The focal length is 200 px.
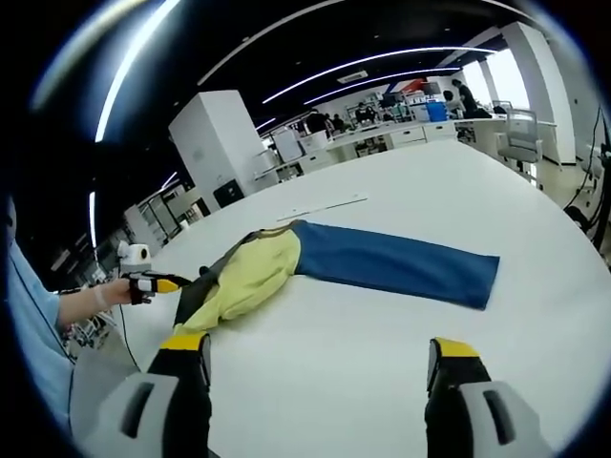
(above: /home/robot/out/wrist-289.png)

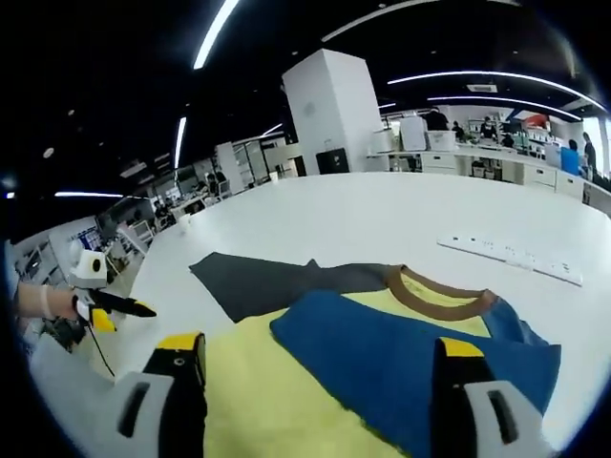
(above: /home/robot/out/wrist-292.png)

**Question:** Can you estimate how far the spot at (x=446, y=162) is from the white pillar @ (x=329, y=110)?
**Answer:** about 159.6cm

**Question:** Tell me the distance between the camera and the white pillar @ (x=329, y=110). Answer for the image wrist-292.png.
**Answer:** about 222.2cm

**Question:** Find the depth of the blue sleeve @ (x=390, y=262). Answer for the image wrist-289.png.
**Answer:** about 26.3cm

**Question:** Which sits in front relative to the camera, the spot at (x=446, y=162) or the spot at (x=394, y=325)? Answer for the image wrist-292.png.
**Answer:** the spot at (x=394, y=325)

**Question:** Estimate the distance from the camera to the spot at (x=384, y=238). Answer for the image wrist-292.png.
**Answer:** about 34.3cm

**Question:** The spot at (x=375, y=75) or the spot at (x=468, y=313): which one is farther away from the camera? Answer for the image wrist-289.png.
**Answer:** the spot at (x=375, y=75)

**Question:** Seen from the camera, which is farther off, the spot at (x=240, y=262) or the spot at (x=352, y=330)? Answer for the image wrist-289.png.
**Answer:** the spot at (x=240, y=262)

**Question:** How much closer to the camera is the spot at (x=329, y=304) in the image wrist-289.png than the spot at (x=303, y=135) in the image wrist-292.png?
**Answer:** 248.2cm

